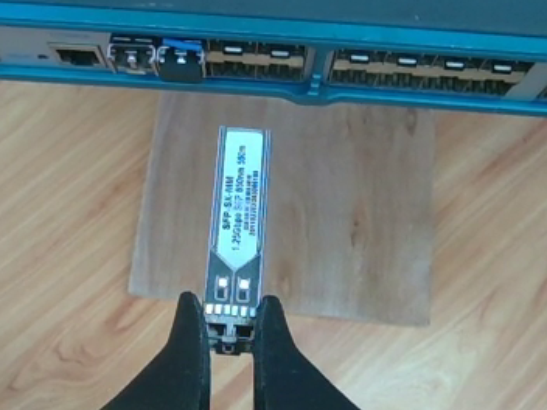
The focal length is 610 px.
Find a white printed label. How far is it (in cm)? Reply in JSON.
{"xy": [238, 239], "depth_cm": 14.2}
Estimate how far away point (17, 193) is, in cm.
47.5
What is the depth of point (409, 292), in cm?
44.7
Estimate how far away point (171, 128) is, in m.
0.481
